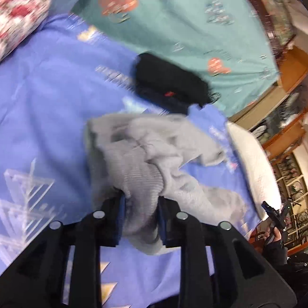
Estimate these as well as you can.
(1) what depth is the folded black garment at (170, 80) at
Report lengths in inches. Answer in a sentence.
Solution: Relative to the camera, the folded black garment at (170, 80) sits at a depth of 16 inches.
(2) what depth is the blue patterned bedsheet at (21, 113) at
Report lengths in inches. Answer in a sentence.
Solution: Relative to the camera, the blue patterned bedsheet at (21, 113) sits at a depth of 7 inches.
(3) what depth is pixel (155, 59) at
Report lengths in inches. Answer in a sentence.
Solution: Relative to the camera, pixel (155, 59) sits at a depth of 17 inches.
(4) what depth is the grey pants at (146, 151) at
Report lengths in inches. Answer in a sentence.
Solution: Relative to the camera, the grey pants at (146, 151) sits at a depth of 5 inches.
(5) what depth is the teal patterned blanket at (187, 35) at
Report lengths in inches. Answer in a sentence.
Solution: Relative to the camera, the teal patterned blanket at (187, 35) sits at a depth of 18 inches.
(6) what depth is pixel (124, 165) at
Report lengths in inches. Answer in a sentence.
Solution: Relative to the camera, pixel (124, 165) sits at a depth of 5 inches.
